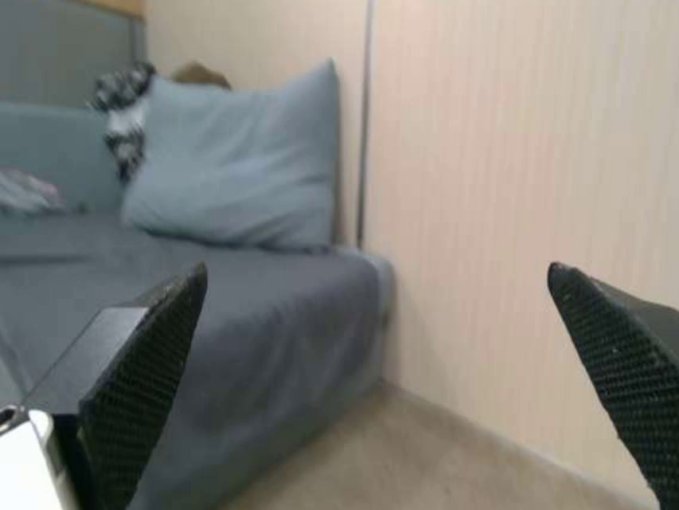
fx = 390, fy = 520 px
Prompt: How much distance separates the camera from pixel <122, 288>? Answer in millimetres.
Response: 748

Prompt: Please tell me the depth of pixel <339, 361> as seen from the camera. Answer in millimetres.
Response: 901

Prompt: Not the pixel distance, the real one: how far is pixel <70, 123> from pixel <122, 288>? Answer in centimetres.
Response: 110

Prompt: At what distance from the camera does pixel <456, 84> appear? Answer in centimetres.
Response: 94

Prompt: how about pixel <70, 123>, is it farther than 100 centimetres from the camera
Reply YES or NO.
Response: YES.

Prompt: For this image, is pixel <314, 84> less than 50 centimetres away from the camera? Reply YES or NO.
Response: NO.

